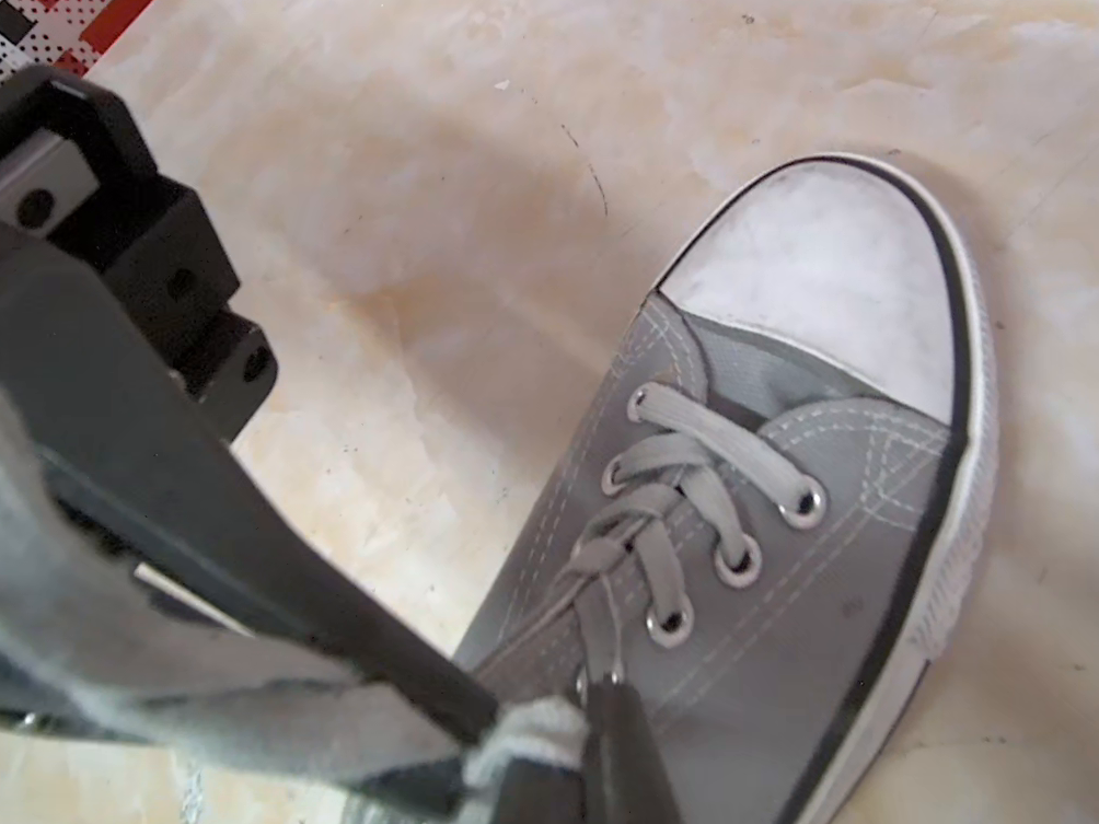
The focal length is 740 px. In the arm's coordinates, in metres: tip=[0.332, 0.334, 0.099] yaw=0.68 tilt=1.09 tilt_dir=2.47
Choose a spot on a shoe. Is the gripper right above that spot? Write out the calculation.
Shoe: at (739, 564)
Going straight down, the gripper lands at: (678, 776)
Offset right in the picture ≈ 0.016 m
Offset up in the picture ≈ 0.032 m
Picture right, in the arm's axes = (cos(yaw), sin(yaw)) = (cos(0.68), sin(0.68)) = (0.778, 0.629)
Picture up, in the arm's axes = (-sin(yaw), cos(yaw)) = (-0.629, 0.778)
Move = offset right · picture right + offset up · picture up = 0.016 · (0.778, 0.629) + 0.032 · (-0.629, 0.778) = (-0.008, 0.035) m
Target = tip + move = (0.332, 0.334) + (-0.008, 0.035) = (0.324, 0.369) m
Distance to move = √((-0.008)² + 0.035²) = 0.036 m
Lined up (within 0.02 m)? 0.036 ≥ 0.02, so no
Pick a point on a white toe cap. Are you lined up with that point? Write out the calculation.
White toe cap: at (812, 263)
Going straight down, the gripper lands at: (678, 776)
Offset right in the picture ≈ 0.039 m
Offset up in the picture ≈ 0.094 m
Picture right, in the arm's axes = (cos(yaw), sin(yaw)) = (cos(0.68), sin(0.68)) = (0.778, 0.629)
Picture up, in the arm's axes = (-sin(yaw), cos(yaw)) = (-0.629, 0.778)
Move = offset right · picture right + offset up · picture up = 0.039 · (0.778, 0.629) + 0.094 · (-0.629, 0.778) = (-0.029, 0.098) m
Target = tip + move = (0.332, 0.334) + (-0.029, 0.098) = (0.303, 0.432) m
Distance to move = √((-0.029)² + 0.098²) = 0.102 m
Lined up (within 0.02 m)? 0.102 ≥ 0.02, so no
